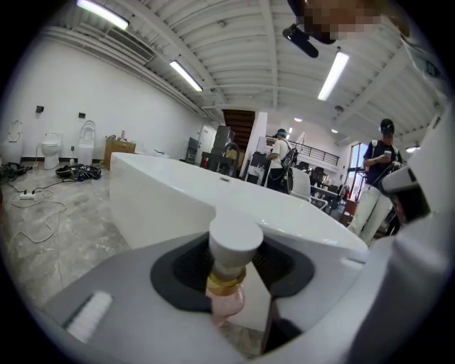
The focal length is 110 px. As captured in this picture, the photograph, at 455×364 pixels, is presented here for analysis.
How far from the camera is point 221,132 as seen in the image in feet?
11.545

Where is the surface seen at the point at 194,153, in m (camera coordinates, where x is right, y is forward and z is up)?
(-1.556, 4.498, 1.217)

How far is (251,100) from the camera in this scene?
2.826 meters

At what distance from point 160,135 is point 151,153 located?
0.662 meters

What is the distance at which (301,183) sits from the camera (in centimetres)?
131.5

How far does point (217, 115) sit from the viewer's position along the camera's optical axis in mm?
4152

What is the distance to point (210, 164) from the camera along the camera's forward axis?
11.133 feet

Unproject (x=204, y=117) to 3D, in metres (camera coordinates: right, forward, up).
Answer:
(-1.195, 4.520, 2.997)

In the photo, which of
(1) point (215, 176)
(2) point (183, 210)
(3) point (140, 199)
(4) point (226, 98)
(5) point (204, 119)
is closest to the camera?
(2) point (183, 210)

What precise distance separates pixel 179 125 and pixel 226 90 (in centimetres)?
209.0

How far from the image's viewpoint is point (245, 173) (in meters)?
3.397

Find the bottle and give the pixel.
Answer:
(232,244)

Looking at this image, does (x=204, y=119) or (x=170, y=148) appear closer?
(x=170, y=148)

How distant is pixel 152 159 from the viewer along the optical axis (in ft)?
2.904

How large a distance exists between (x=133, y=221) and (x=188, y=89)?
4.048 metres

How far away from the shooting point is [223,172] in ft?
10.963

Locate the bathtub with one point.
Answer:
[178, 191]

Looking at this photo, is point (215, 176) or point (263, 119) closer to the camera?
point (215, 176)

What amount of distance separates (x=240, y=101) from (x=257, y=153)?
5.894 ft
